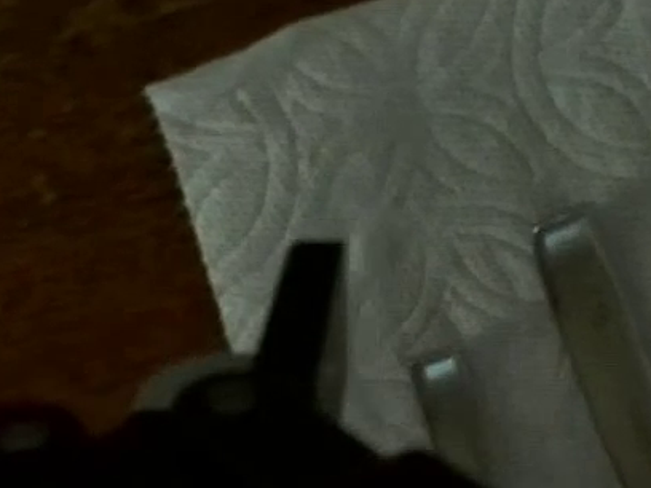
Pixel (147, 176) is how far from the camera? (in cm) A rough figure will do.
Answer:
23
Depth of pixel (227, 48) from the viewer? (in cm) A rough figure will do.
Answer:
23
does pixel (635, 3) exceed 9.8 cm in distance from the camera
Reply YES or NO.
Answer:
YES.
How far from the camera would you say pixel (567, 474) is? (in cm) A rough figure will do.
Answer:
25
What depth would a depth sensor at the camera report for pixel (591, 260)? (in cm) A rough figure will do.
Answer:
24
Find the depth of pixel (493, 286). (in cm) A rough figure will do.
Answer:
24
